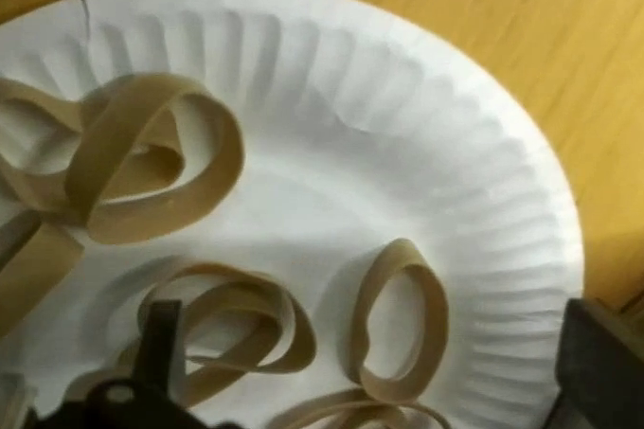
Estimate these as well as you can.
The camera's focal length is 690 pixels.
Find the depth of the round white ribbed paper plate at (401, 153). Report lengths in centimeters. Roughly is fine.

The round white ribbed paper plate at (401, 153) lies at roughly 19 centimeters from the camera.

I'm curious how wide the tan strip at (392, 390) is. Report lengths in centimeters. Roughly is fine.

To grasp the tan strip at (392, 390), the gripper must open about 3 centimeters.

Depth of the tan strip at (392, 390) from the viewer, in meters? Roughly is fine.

Looking through the camera, the tan strip at (392, 390) is about 0.23 meters away.

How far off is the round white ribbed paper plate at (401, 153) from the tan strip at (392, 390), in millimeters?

The estimated distance from the round white ribbed paper plate at (401, 153) to the tan strip at (392, 390) is 82 millimeters.

